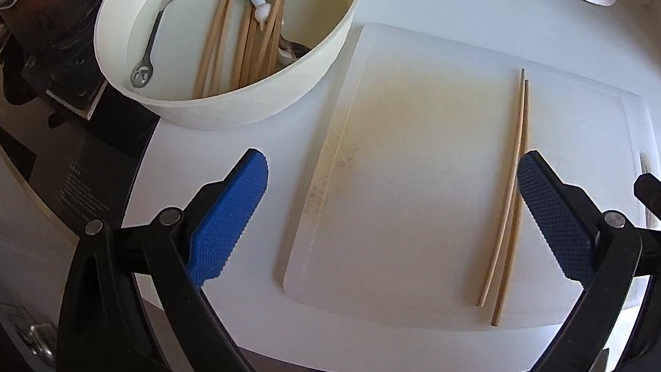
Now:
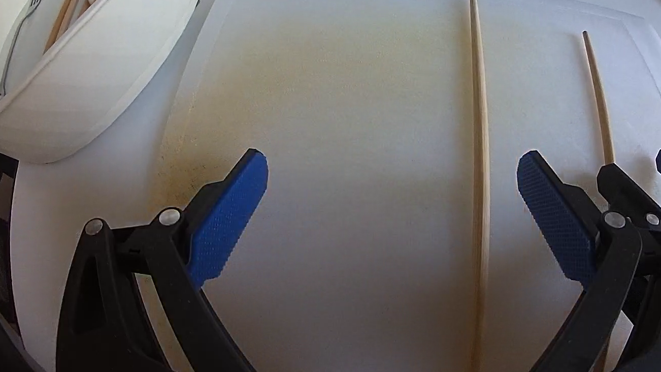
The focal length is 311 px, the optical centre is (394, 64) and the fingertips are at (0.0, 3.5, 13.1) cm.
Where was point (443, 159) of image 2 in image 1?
[486, 186]
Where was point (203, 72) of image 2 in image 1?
[356, 92]
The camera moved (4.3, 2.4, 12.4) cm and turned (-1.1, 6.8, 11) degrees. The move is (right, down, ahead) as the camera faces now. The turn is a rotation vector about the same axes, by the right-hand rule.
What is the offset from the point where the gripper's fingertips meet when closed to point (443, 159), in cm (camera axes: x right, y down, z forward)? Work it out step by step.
Match in image 1: (486, 186)
Lens distortion: too large to triangulate
Depth: about 13.7 cm
Right of the camera: about 2.3 cm
Down from the camera: about 4.3 cm
From the fingertips = (right, down, depth) - fingertips = (2.3, 4.3, 13.7) - (0.0, 3.5, 13.1) = (2.3, 0.8, 0.6) cm
Between the fingers? maybe
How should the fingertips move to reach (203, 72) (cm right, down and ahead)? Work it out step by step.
Match in image 1: (356, 92)
Lens distortion: too large to triangulate
Depth: about 14.9 cm
Right of the camera: about -10.6 cm
Down from the camera: about 0.4 cm
From the fingertips = (right, down, depth) - fingertips = (-10.6, 0.4, 14.9) - (0.0, 3.5, 13.1) = (-10.6, -3.1, 1.8) cm
Between the fingers? no
